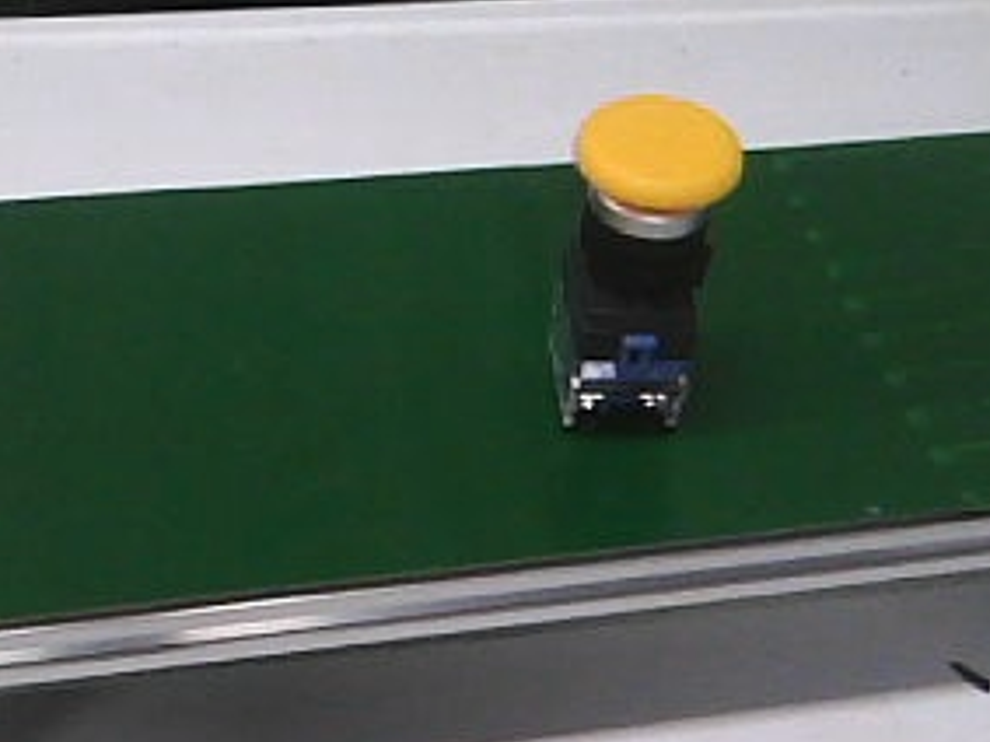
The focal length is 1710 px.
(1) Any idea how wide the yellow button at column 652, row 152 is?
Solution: 3.7cm
